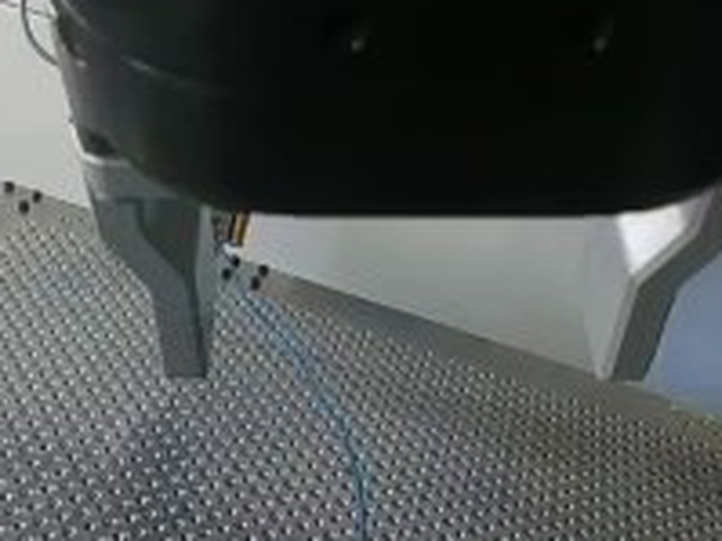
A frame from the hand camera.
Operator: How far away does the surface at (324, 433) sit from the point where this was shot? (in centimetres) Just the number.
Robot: 86.8
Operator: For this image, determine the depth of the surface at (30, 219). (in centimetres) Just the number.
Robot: 105.5
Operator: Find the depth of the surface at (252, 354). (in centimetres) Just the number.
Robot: 94.4
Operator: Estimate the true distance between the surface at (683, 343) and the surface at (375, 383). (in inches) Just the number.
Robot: 17.0
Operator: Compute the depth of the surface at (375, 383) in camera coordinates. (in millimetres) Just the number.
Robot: 955
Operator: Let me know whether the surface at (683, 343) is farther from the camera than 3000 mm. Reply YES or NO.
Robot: NO.
